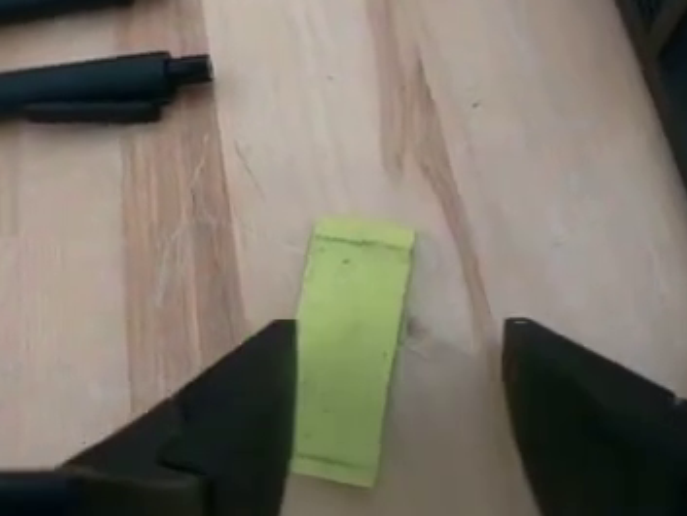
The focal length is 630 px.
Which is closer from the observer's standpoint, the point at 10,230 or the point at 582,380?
the point at 582,380

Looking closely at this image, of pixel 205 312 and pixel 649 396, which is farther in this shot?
pixel 205 312

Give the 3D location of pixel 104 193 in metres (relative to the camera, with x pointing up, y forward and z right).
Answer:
(0.014, 0.135, -0.052)

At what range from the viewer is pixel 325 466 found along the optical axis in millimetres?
113

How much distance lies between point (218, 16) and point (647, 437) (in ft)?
0.418

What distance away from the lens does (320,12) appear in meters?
0.145

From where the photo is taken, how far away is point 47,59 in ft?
0.482

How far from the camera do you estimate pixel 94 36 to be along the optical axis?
148 mm

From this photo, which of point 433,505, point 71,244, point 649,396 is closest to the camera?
point 649,396

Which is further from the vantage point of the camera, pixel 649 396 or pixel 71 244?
pixel 71 244

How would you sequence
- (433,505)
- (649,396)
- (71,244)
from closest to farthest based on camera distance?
(649,396), (433,505), (71,244)

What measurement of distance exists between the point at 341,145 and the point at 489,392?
59 millimetres

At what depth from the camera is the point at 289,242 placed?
0.129 m

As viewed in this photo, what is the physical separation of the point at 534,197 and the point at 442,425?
0.049m

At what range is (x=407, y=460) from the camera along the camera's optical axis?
0.115m

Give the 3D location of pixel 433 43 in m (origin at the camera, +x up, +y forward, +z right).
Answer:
(0.048, 0.140, 0.020)

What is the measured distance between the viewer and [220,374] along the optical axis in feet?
0.269

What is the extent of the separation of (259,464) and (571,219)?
0.264 feet

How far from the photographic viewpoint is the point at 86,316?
0.128 m

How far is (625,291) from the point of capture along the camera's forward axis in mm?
120

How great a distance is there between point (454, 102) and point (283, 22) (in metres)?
0.045

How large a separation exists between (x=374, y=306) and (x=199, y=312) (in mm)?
36

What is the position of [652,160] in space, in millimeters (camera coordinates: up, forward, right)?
(20, 128, 63)
